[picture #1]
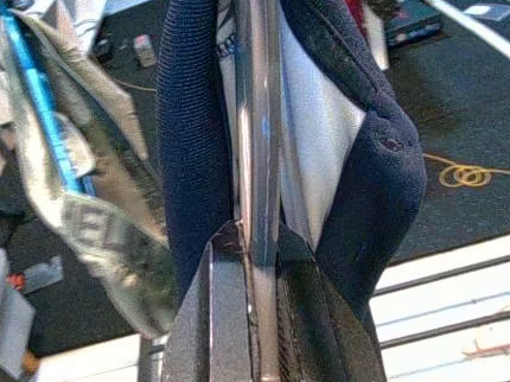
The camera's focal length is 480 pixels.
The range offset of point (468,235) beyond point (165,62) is 39.4 inches.
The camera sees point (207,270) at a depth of 3.3 inches.
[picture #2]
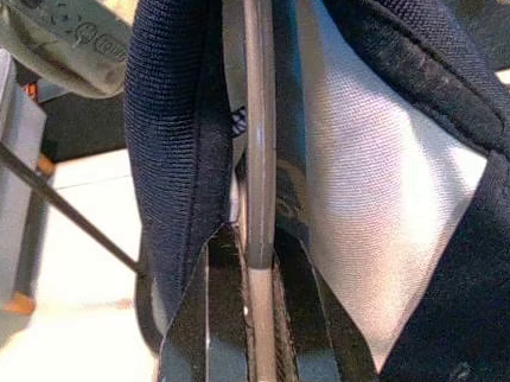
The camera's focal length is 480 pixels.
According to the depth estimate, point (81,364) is 36.4 inches from the camera.
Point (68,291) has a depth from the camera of 39.9 inches.
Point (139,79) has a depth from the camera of 3.9 inches.
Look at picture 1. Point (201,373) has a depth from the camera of 2.7 inches.
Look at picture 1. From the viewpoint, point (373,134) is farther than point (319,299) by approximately 1.6 inches.
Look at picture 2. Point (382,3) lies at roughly 3.9 inches from the camera.
